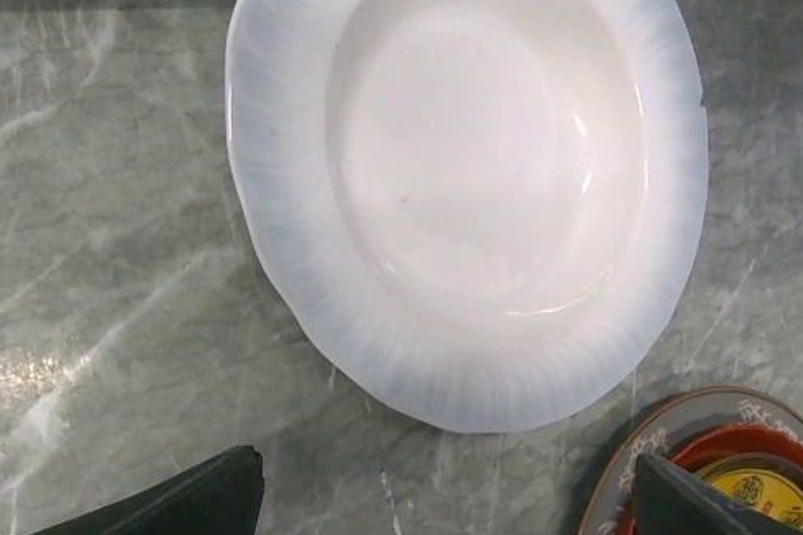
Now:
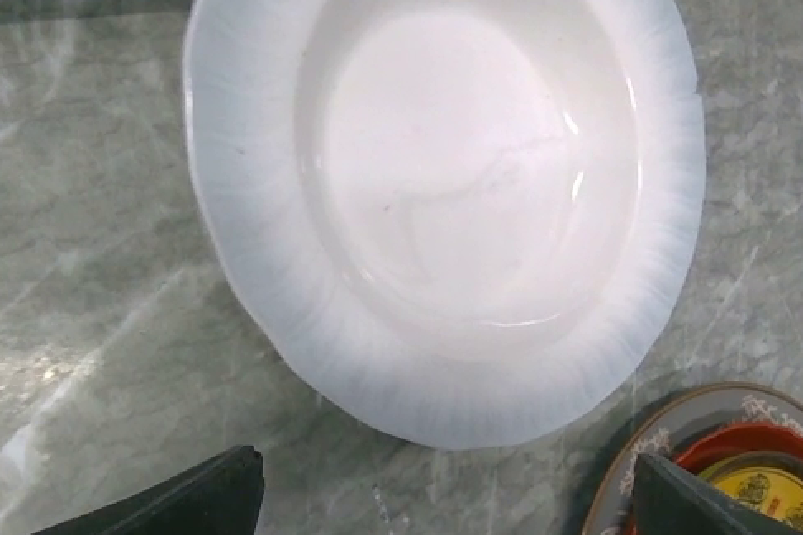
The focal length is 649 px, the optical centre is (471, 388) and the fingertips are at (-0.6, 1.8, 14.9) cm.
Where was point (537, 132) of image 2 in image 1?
[550, 137]
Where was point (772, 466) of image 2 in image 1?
[766, 468]
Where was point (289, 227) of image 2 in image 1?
[316, 209]
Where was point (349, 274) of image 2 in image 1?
[367, 259]
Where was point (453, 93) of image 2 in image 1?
[472, 95]
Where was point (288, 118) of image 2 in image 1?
[320, 105]
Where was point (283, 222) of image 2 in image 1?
[310, 203]
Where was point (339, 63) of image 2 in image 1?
[366, 60]
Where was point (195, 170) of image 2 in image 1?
[231, 149]
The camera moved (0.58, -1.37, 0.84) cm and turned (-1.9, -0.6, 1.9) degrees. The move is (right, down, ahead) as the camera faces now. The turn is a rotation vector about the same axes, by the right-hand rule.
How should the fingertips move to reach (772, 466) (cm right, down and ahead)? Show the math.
Match in image 1: (766, 468)
Lens distortion: small
Without the rotation = (766, 468) rotated by (1.9, 0.6, -1.9) degrees = (775, 437)
Shift in y = 437 - 466 = -29 px
Pixels from centre = 437 - 388 = 49 px
Depth = (focal length × move down - pixels from centre × move ahead) / shift = (649 × (-1.37) - 49 × 0.84) / (-29) = (-889.13 - 41.16) / (-29) = -930.29 / (-29) = 32.1 cm
Right of the camera = (x - centre x) × depth / focal length = (772 - 471) × 32.1 / 649 = 14.9 cm
Down from the camera = (y - centre y) × depth / focal length = (466 - 388) × 32.1 / 649 = 3.9 cm
Offset = (right, down, depth) - fingertips = (14.9, 3.9, 32.1) - (-0.6, 1.8, 14.9) = (15.5, 2.1, 17.2) cm
If I closed now, would that point be between the fingertips? no
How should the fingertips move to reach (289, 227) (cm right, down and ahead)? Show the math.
Match in image 1: (316, 209)
Lens distortion: small
Without the rotation = (316, 209) rotated by (1.9, 0.6, -1.9) degrees = (315, 191)
Shift in y = 191 - 227 = -36 px
Pixels from centre = 191 - 388 = -197 px
Depth = (focal length × move down - pixels from centre × move ahead) / shift = (649 × (-1.37) - (-197) × 0.84) / (-36) = (-889.13 - (-165.48)) / (-36) = -723.65 / (-36) = 20.1 cm
Right of the camera = (x - centre x) × depth / focal length = (289 - 471) × 20.1 / 649 = -5.6 cm
Down from the camera = (y - centre y) × depth / focal length = (227 - 388) × 20.1 / 649 = -5.0 cm
Offset = (right, down, depth) - fingertips = (-5.6, -5.0, 20.1) - (-0.6, 1.8, 14.9) = (-5.0, -6.8, 5.2) cm
If I closed now, would that point be between the fingertips? no
